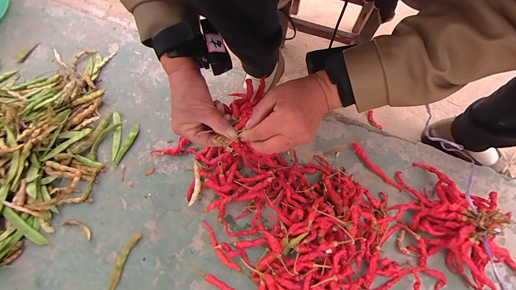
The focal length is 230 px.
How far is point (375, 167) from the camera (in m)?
0.442
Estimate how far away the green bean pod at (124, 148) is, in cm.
48.6
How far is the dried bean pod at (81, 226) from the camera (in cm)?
43.4
